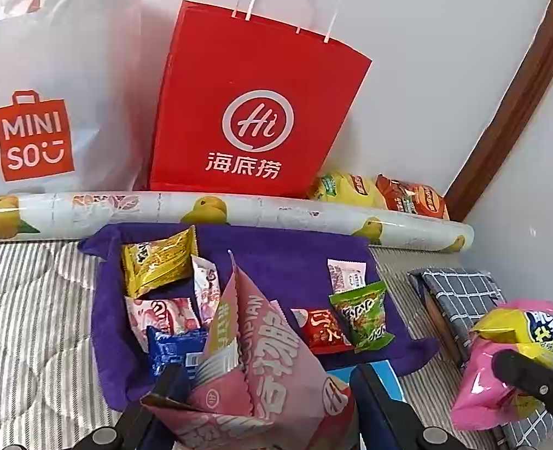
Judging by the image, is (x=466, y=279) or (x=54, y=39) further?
(x=466, y=279)

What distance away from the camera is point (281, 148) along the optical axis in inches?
16.54

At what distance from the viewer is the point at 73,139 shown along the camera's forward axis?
298mm

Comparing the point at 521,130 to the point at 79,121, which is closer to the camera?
the point at 79,121

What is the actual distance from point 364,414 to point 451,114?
2.279ft

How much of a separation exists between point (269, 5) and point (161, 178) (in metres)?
0.280

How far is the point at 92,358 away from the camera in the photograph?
26.0 centimetres

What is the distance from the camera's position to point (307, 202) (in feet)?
1.485

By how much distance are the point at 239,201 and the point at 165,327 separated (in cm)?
17.7

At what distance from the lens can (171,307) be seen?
0.302m

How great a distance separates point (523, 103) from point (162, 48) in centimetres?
72.6

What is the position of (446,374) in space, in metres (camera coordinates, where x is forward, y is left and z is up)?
(0.389, -0.238, -0.196)

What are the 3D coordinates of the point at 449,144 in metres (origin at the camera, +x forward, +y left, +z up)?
(0.671, -0.382, 0.195)

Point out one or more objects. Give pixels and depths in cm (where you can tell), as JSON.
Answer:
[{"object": "red paper bag", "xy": [253, 107], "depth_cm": 37.0}, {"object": "blue box", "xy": [390, 380]}, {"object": "white Miniso bag", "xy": [40, 79], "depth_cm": 23.9}, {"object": "pale pink snack bag", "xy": [269, 397], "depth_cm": 7.9}, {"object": "purple towel", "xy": [275, 254], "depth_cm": 43.7}, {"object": "fruit-printed roll", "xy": [209, 213], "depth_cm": 38.7}]

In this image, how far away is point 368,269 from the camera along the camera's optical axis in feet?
1.475

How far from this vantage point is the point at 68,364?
246 mm

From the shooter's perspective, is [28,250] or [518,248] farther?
[518,248]

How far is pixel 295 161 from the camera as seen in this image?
43.9 cm
